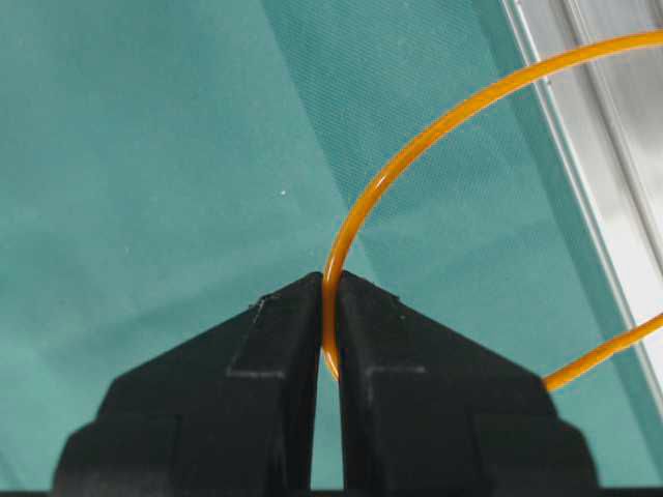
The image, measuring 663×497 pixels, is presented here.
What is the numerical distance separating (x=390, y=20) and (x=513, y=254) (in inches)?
4.16

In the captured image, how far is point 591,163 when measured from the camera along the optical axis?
0.780 ft

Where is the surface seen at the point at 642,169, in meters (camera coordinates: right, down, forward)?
(0.111, -0.031, 0.235)

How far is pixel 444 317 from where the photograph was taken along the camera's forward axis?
0.289 m

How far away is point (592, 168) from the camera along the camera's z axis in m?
0.240

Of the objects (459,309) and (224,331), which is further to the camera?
(459,309)

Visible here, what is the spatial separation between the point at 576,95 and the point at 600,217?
1.99 inches

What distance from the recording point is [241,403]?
76mm

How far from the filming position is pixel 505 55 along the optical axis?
0.834ft

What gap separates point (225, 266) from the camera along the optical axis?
295 mm

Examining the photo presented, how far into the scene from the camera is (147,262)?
29.9cm

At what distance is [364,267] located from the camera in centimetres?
28.7

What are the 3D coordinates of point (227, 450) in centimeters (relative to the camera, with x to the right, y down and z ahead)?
(-1.0, 2.0, 6.8)

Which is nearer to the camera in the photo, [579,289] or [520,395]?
[520,395]

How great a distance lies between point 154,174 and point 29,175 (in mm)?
57

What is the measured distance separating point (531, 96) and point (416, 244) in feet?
0.241

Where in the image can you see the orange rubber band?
[414, 146]

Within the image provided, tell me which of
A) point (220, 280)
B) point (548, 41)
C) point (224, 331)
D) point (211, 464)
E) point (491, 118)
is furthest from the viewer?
point (220, 280)
